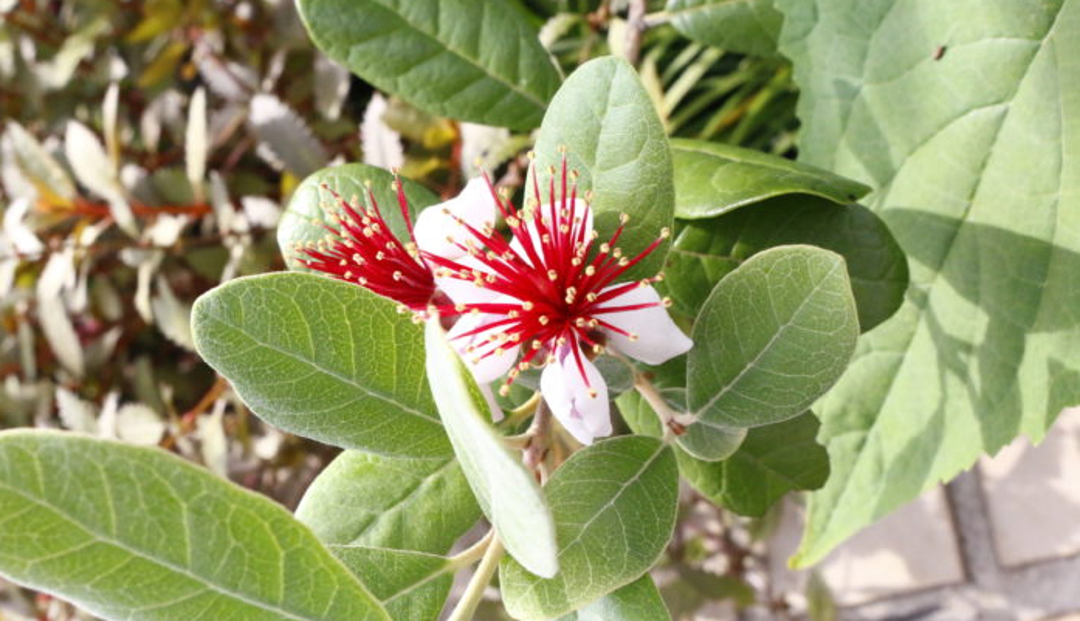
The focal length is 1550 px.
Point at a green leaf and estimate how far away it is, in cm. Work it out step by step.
Position in the image: (323, 361)
Edges: (199, 299), (447, 442)
Apparent span = sqrt((447 - 199)^2 + (442 - 299)^2) = 286 px
Real span: about 3.9 cm
Depth = focal length * real span / apparent span = 1550 * 3.9 / 286 = 21.1 cm
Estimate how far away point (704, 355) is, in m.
0.224
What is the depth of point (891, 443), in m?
0.280
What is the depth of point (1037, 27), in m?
0.247
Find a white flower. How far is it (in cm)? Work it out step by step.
Position in the image: (543, 299)
Edges: (428, 209), (660, 361)
Apparent span = sqrt((660 - 428)^2 + (361 - 209)^2) = 277 px
Real span: about 4.1 cm
Depth = focal length * real span / apparent span = 1550 * 4.1 / 277 = 22.9 cm
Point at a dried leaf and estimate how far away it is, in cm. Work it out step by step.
Position in the image: (197, 143)
Edges: (197, 202), (199, 89)
Apparent span = sqrt((199 - 197)^2 + (202 - 89)^2) = 113 px
Real span: about 2.7 cm
Depth = focal length * real span / apparent span = 1550 * 2.7 / 113 = 37.0 cm
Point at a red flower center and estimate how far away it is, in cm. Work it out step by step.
Position in the image: (547, 279)
Edges: (442, 313), (665, 236)
Apparent span = sqrt((665 - 442)^2 + (313 - 236)^2) = 236 px
Real span: about 3.5 cm
Depth = focal length * real span / apparent span = 1550 * 3.5 / 236 = 23.0 cm
